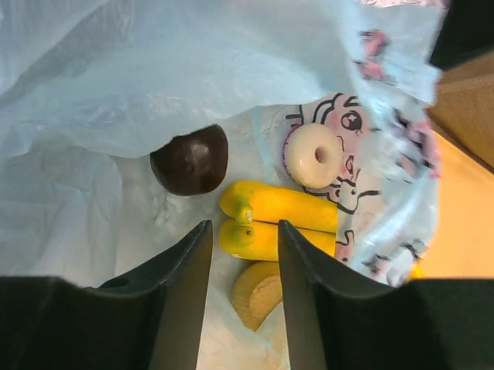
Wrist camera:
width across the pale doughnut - 6.1 centimeters.
